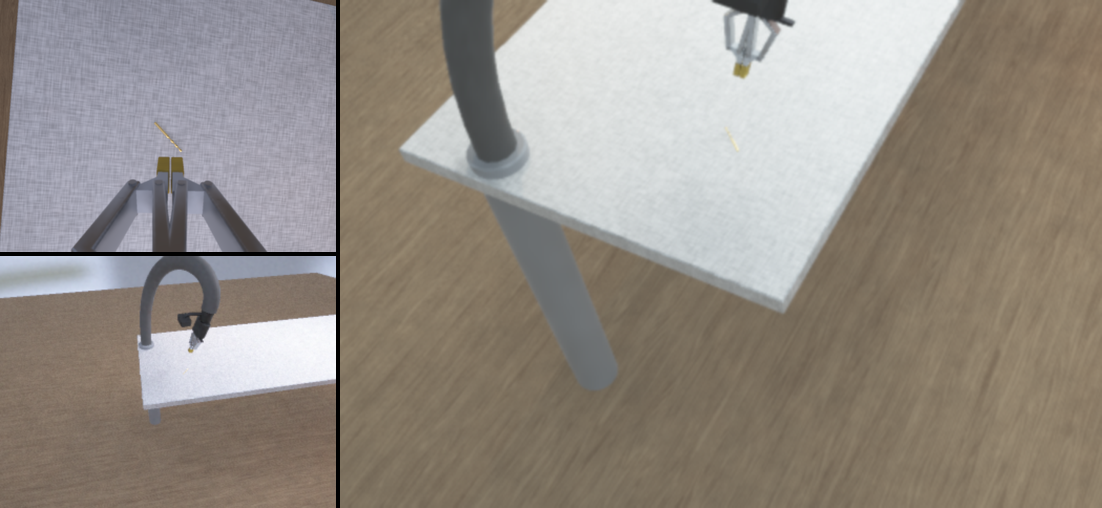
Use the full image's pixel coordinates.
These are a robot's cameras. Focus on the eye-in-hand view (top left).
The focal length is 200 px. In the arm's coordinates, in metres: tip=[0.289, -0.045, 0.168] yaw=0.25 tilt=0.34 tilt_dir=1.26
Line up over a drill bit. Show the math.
Drill bit: pixel (167, 135)
Spot straight below the gripper: (154, 145)
Offset right in the image ≈ 0.017 m
Offset up in the image ≈ 0.013 m
Image right, in the arm's axes = (cos(yaw), sin(yaw)) = (cos(0.25), sin(0.25)) = (0.969, 0.247)
Image up, in the arm's axes = (-sin(yaw), cos(yaw)) = (-0.247, 0.969)
Move = offset right × image right + offset up × image up = 0.017 × (0.969, 0.247) + 0.013 × (-0.247, 0.969) = (0.013, 0.017) m
New position = tip + move = (0.289, -0.045) + (0.013, 0.017) = (0.302, -0.028) m
Distance to move = √(0.013² + 0.017²) = 0.021 m
Lined up already (within 0.02 m)? 0.021 ≥ 0.02, so no
